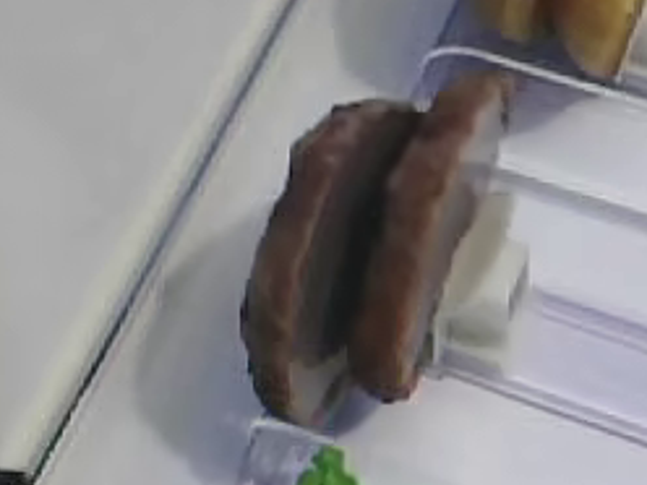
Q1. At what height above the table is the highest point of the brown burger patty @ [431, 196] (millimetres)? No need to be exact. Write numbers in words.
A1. one hundred one millimetres

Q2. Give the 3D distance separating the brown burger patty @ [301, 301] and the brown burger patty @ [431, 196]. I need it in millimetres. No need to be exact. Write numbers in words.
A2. thirty-eight millimetres

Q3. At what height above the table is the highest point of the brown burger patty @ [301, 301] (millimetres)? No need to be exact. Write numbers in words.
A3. one hundred one millimetres

